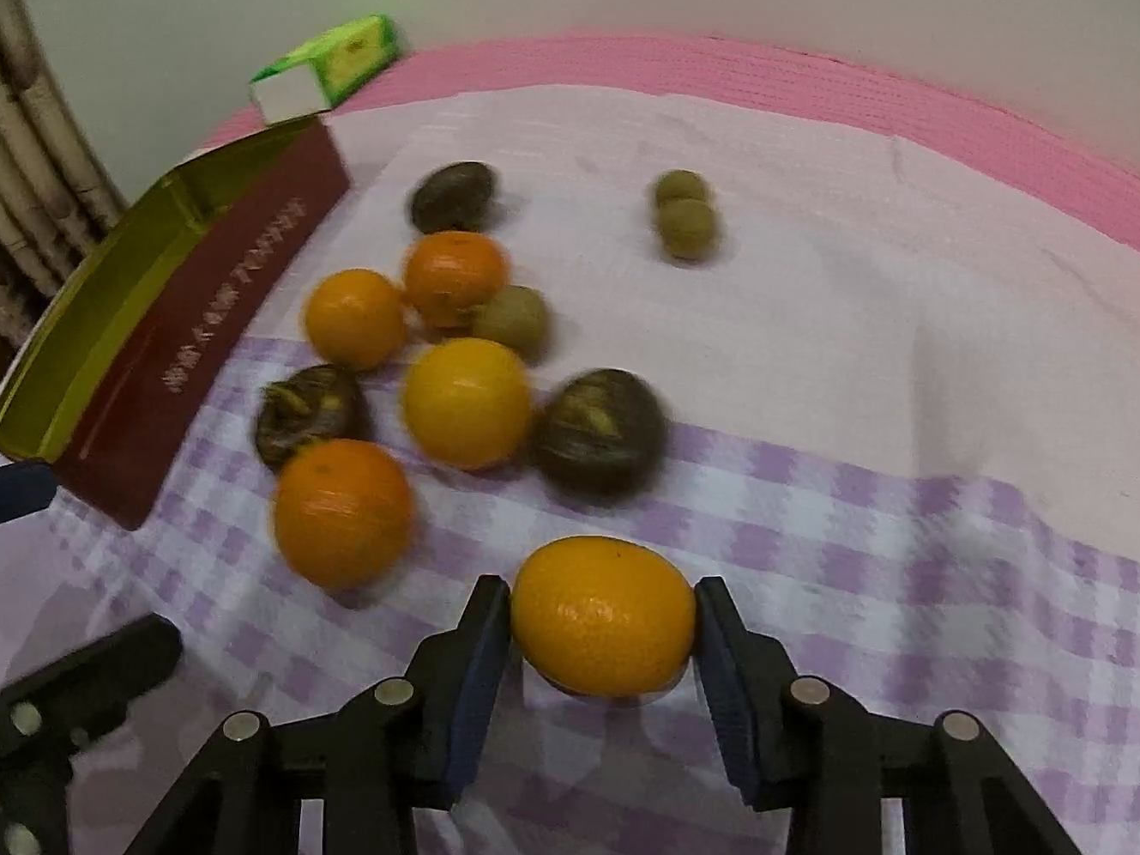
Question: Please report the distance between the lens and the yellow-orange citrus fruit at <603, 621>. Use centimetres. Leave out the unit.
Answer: 9.7

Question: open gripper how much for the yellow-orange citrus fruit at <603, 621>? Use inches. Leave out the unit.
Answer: 1.5

